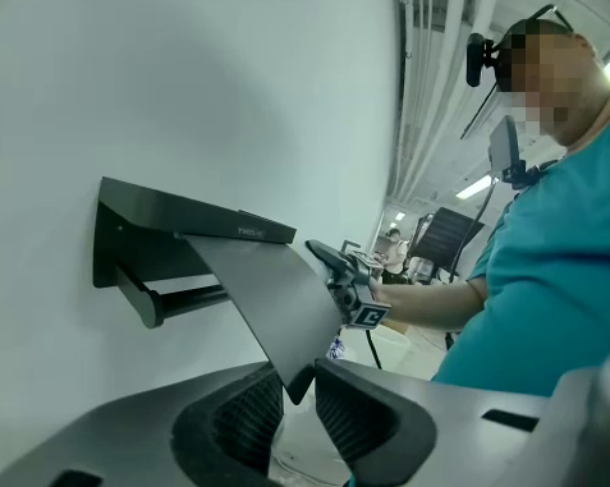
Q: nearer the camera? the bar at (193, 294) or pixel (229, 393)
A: pixel (229, 393)
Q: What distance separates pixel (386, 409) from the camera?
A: 5.0 centimetres
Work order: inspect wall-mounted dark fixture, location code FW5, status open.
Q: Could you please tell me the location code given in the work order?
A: Location code FW5
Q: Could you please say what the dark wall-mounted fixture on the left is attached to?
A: The white wall
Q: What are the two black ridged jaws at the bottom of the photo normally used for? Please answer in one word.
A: Gripping
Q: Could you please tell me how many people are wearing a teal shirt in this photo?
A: One person is wearing a teal shirt.
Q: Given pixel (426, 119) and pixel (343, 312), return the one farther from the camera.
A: pixel (426, 119)
